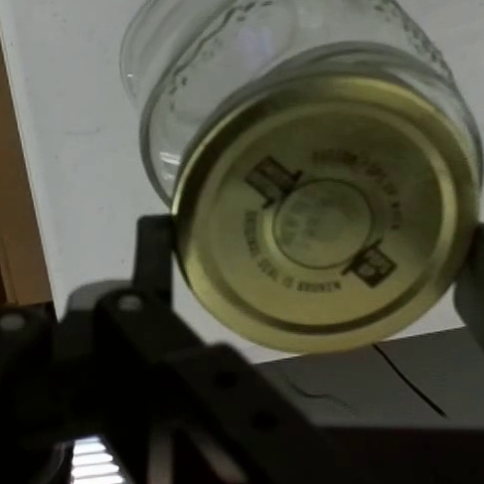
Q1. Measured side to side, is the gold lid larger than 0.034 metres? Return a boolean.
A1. true

